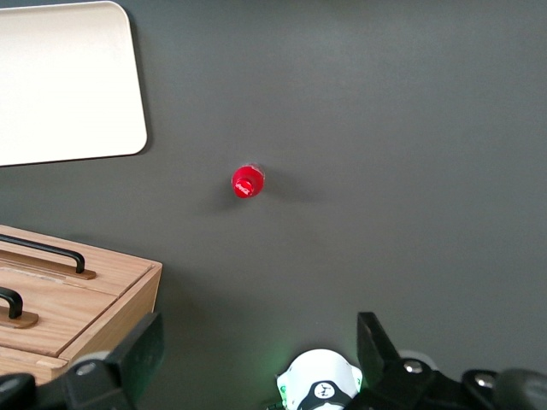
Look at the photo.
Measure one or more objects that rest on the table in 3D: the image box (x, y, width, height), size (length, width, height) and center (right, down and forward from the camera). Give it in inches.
red bottle: [232, 164, 33, 34]; [1.9, 1.6, 6.6]; [-1.6, -1.8, 22.1] in

